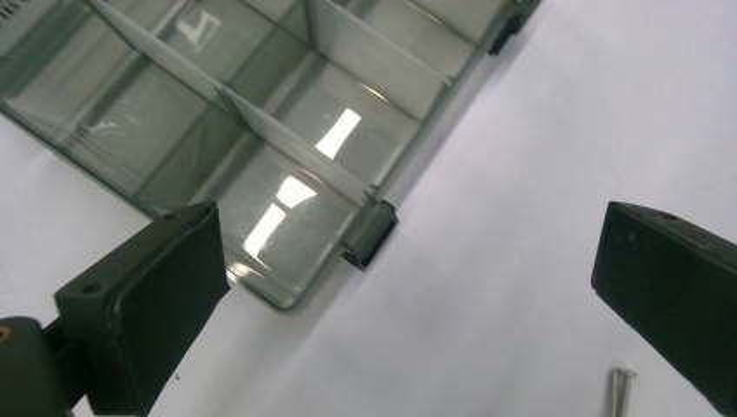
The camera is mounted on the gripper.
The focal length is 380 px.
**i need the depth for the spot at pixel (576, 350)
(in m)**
Roughly 0.169 metres from the viewpoint.

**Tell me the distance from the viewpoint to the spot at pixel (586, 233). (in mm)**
About 176 millimetres.

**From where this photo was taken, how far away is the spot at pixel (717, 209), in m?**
About 0.182 metres.

